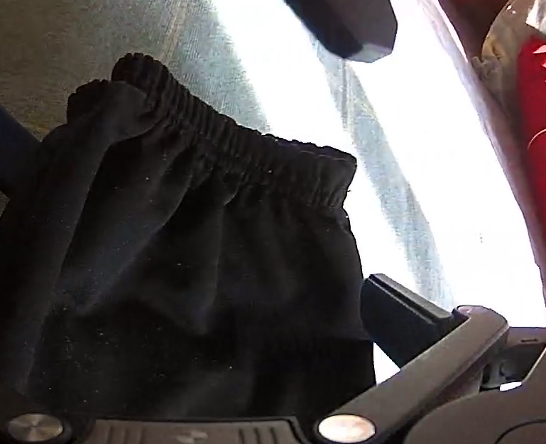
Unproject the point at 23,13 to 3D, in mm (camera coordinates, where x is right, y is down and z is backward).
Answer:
(-109, -91, -202)

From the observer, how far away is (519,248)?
63.7 cm

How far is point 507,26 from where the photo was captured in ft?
3.104

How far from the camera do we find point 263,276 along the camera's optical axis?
0.707ft

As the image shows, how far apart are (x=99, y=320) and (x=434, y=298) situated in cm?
28.0

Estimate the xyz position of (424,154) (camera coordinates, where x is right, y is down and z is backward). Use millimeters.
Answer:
(141, -59, -472)

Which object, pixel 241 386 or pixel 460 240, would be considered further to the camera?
pixel 460 240

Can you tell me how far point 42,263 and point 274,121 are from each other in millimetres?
200

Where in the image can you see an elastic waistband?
(246,155)

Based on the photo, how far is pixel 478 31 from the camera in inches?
38.79

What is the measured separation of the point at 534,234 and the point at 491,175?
0.162 meters

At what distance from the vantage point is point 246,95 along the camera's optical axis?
28.9 cm

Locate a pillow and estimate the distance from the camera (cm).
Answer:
[544, 6], 93.1 cm

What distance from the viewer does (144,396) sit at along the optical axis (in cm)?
15.8

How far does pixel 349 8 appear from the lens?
0.268 ft

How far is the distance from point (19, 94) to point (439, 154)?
415 millimetres

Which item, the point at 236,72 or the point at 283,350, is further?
the point at 236,72

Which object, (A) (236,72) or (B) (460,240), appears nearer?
(A) (236,72)

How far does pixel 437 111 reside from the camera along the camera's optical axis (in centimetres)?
56.2
